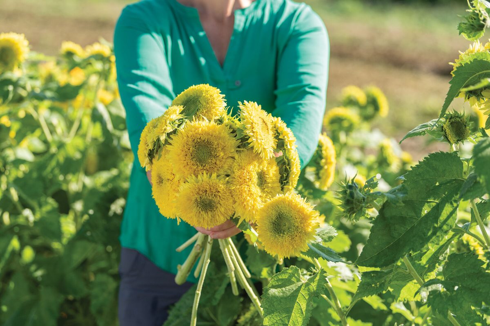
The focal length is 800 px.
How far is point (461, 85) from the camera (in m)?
1.31
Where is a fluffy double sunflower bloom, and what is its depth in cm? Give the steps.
Pixel: (286, 225)
Edges: (270, 254), (302, 198)
Size in the image = √((302 − 270)² + (254 − 198)²) = 64 px
Real size ≈ 10.7 cm
Depth = focal length × real size ÷ size in the image = 800 × 10.7 ÷ 64 = 133.8 cm
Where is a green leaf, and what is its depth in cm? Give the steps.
Pixel: (417, 211)
Edges: (370, 266), (460, 159)
Size in the image = √((460 − 370)² + (266 − 159)²) = 140 px
Real size ≈ 22.9 cm
Depth = focal length × real size ÷ size in the image = 800 × 22.9 ÷ 140 = 130.9 cm
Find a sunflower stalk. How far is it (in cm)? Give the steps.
Pixel: (247, 286)
Edges: (231, 255), (263, 317)
Size in the image = √((263 − 231)² + (317 − 255)²) = 70 px
Real size ≈ 12.8 cm
Depth = focal length × real size ÷ size in the image = 800 × 12.8 ÷ 70 = 146.3 cm
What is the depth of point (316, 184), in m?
1.88
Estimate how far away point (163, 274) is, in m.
1.96
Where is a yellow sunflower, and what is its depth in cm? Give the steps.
Pixel: (252, 183)
Edges: (247, 221), (257, 154)
Size in the image = √((257 − 247)² + (221 − 154)²) = 68 px
Real size ≈ 11.2 cm
Depth = focal length × real size ÷ size in the image = 800 × 11.2 ÷ 68 = 131.8 cm
